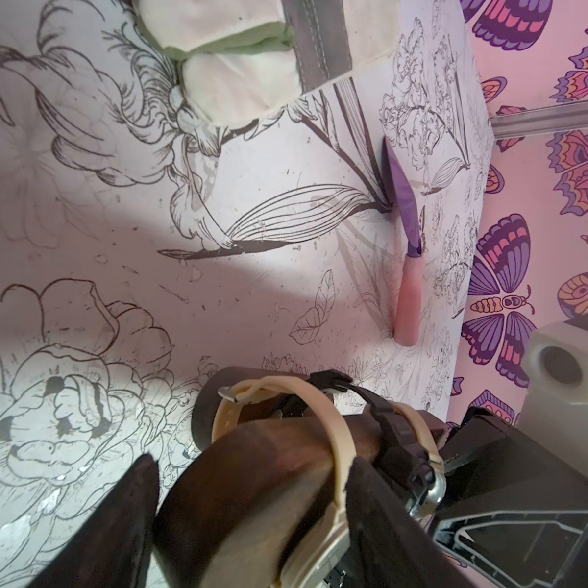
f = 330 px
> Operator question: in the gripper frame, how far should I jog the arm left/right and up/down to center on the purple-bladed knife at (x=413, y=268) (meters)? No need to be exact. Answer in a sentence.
The sideways and vertical offset from the gripper's axis to the purple-bladed knife at (x=413, y=268) is 0.16 m right and 0.05 m down.
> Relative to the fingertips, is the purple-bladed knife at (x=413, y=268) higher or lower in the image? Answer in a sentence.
The purple-bladed knife at (x=413, y=268) is higher in the image.
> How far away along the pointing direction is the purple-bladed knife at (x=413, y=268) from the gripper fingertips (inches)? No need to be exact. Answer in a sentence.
The axial distance from the jaws to the purple-bladed knife at (x=413, y=268) is 10 in.
